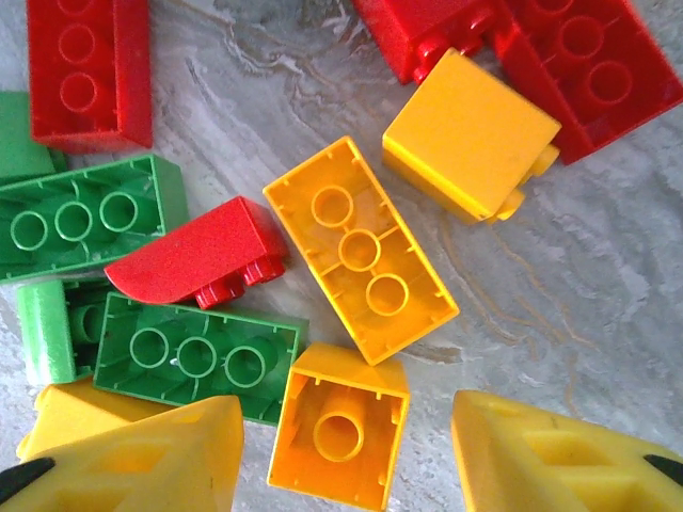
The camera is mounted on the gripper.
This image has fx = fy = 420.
Query: Compute the norm of the vector from the spot at x=398, y=406 to the longer yellow-orange brick @ x=362, y=249.
Result: 4.8 centimeters
Query: In the actual world, the small yellow-orange brick @ x=339, y=437 is how far from the spot at x=227, y=15?
Result: 15.3 centimeters
Query: Estimate how far from the lens the small yellow-orange brick @ x=339, y=437 is.
Result: 11.8 centimeters
Query: Quick one: depth of the longer yellow-orange brick @ x=362, y=249?
Result: 13.1 centimeters
Query: Depth reading at the spot at x=362, y=250?
Result: 13.1 centimeters
Query: depth of the spot at x=651, y=299
Result: 14.1 centimeters
Query: Between the spot at x=651, y=299 and the spot at x=362, y=250, how far is it?
Result: 10.1 centimeters
Query: Is the spot at x=398, y=406 located more distant from the camera compared to the spot at x=227, y=15? (yes/no)
Result: no
